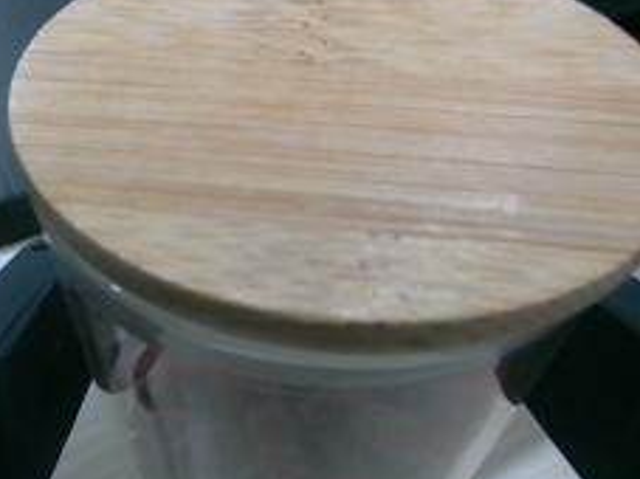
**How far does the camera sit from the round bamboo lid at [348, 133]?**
about 6.5 centimeters

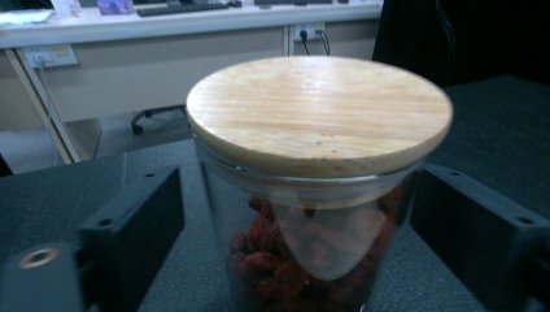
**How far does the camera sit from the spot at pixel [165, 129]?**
about 192.3 centimeters

